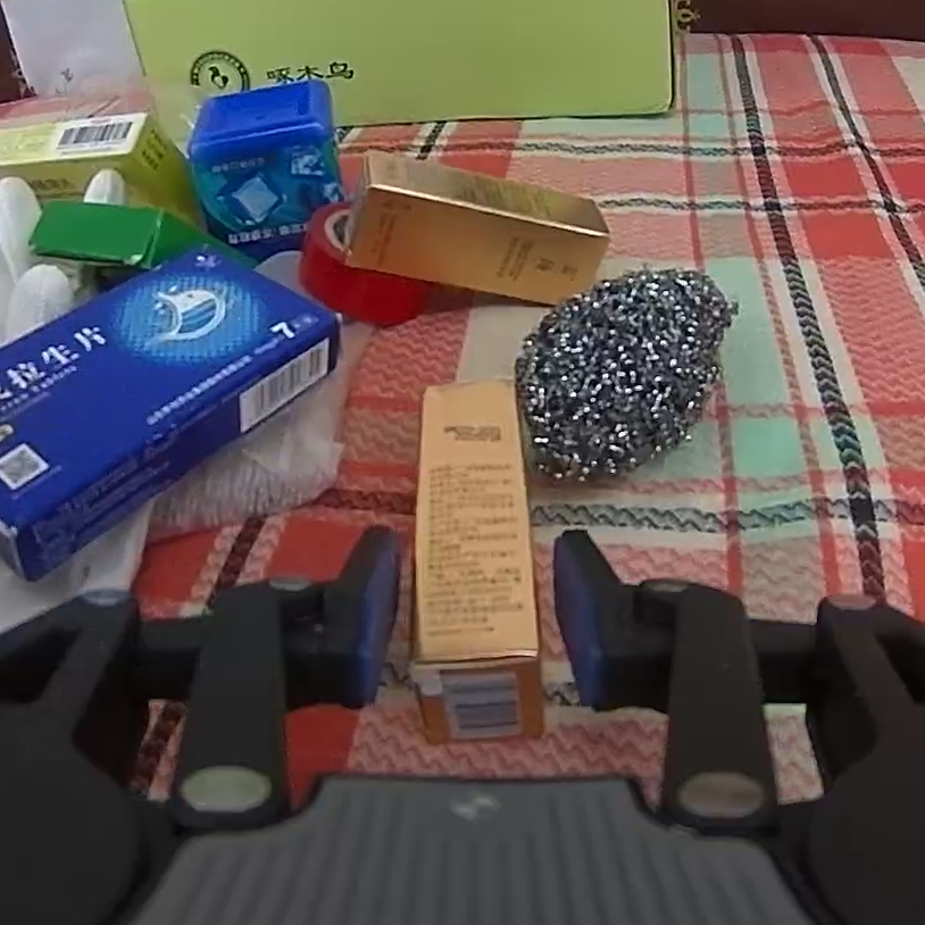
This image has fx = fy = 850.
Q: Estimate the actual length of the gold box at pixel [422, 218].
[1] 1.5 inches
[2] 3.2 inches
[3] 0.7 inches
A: 2
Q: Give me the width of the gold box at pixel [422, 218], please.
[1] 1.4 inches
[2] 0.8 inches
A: 1
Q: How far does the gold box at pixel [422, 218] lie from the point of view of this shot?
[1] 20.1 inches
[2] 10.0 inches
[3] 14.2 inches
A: 2
